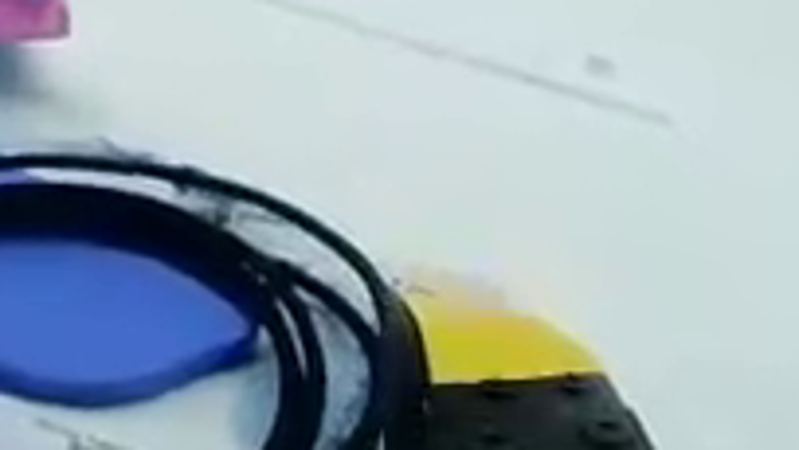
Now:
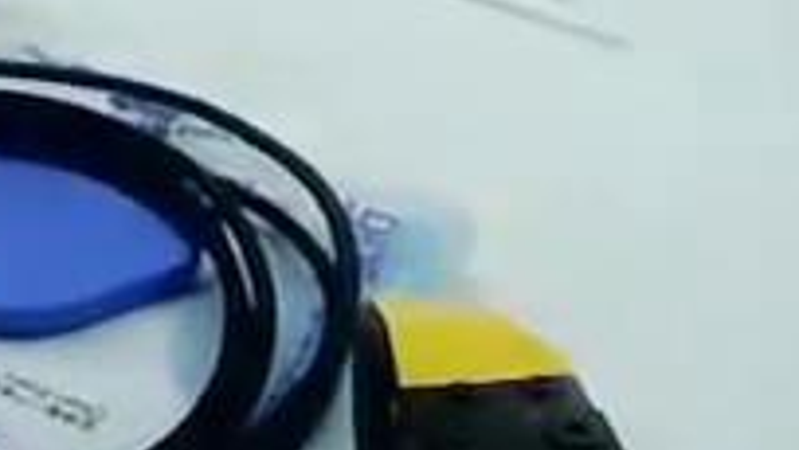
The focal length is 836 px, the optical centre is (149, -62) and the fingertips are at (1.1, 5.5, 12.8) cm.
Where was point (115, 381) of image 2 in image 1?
[185, 443]
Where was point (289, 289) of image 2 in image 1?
[337, 359]
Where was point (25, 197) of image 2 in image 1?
[98, 278]
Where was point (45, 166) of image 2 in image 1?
[115, 250]
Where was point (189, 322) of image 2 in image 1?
[249, 390]
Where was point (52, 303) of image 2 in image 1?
[126, 375]
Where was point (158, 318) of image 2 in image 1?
[221, 387]
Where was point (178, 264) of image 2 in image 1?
[238, 337]
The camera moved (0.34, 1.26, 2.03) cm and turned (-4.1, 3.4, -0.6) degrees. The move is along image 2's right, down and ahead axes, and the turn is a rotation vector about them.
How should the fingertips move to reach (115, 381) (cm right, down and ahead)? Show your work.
Same point in image 1: (185, 443)
Lens distortion: too large to triangulate
Estimated depth ≈ 14.2 cm
Right of the camera ≈ -0.7 cm
Down from the camera ≈ 8.4 cm
From the fingertips = (right, down, depth) − fingertips = (-0.7, 8.4, 14.2) − (1.1, 5.5, 12.8) = (-1.8, 2.9, 1.4) cm
Between the fingers? no
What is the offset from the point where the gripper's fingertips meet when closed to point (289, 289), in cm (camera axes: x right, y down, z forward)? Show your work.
Same point in image 1: (337, 359)
Lens distortion: too large to triangulate
Estimated depth ≈ 16.3 cm
Right of the camera ≈ 2.9 cm
Down from the camera ≈ 7.4 cm
From the fingertips = (right, down, depth) − fingertips = (2.9, 7.4, 16.3) − (1.1, 5.5, 12.8) = (1.8, 1.9, 3.5) cm
Between the fingers? no
